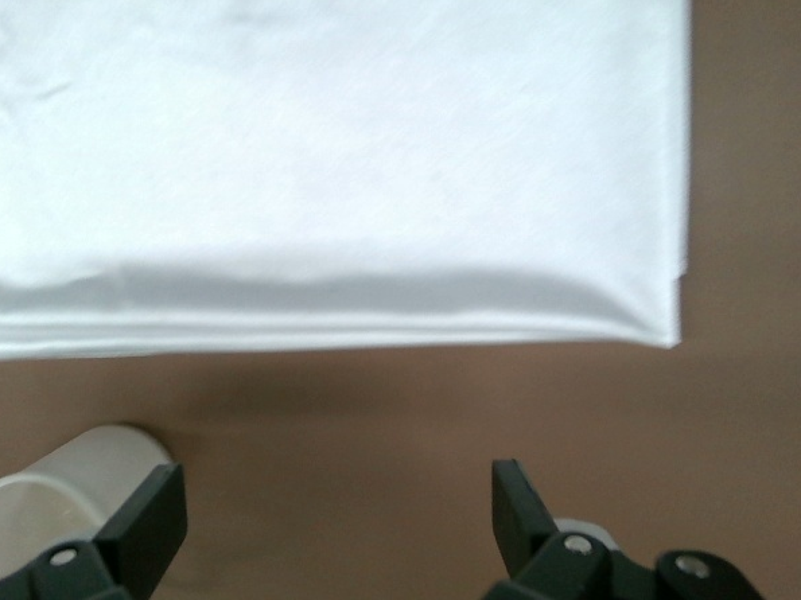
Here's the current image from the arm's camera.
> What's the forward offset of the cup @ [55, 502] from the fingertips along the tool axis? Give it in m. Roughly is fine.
0.14 m
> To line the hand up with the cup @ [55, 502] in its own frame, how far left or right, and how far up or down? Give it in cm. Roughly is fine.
18 cm to the left, 9 cm down
